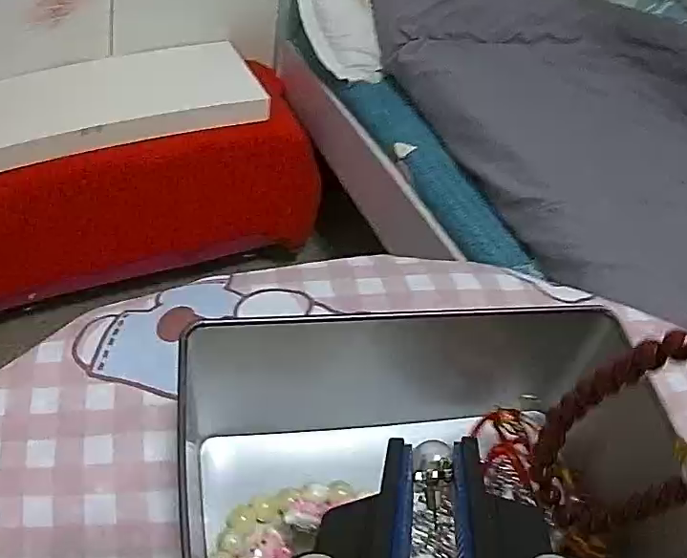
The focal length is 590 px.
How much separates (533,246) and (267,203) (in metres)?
0.581

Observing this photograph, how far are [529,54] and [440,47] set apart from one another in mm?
188

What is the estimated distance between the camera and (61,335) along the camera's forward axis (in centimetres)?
23.6

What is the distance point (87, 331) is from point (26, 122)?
34.96 inches

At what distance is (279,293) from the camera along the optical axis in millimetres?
265

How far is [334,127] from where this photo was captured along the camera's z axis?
3.537ft

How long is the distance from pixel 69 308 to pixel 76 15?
23.48 inches

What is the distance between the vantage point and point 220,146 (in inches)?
40.04

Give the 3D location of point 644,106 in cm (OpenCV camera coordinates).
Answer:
(56.1, -33.8, 98.9)

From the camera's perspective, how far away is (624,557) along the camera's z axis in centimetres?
16.6

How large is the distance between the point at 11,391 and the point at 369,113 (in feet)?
2.857

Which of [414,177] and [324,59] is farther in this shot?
[324,59]

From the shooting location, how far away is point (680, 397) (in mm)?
254

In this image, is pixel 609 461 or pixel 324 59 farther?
pixel 324 59

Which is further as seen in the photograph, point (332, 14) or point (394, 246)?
point (332, 14)

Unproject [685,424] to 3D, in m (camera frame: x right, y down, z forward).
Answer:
(0.161, 0.069, 0.242)

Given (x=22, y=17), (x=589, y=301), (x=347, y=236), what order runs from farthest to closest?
1. (x=347, y=236)
2. (x=22, y=17)
3. (x=589, y=301)

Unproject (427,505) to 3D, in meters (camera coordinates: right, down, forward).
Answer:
(0.029, 0.081, 0.200)

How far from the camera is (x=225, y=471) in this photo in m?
0.202

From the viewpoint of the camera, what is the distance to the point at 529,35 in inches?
42.61

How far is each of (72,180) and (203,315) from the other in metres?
0.803

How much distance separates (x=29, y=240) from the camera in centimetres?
94.6

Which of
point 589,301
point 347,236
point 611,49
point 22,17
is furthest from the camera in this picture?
point 347,236
